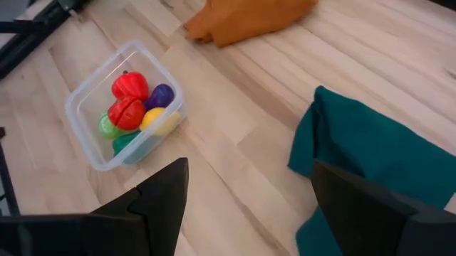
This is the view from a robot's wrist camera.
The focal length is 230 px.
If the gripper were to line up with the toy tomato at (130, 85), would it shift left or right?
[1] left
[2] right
1
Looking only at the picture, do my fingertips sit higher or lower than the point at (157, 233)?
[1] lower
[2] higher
2
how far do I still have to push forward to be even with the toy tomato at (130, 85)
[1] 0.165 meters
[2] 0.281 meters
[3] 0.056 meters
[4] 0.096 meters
2
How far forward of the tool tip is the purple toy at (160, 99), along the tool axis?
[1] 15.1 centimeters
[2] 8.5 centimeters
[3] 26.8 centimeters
3
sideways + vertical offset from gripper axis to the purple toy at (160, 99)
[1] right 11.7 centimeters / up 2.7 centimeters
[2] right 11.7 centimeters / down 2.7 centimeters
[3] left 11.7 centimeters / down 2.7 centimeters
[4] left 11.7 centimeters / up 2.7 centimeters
3
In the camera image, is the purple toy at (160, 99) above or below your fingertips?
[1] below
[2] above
2
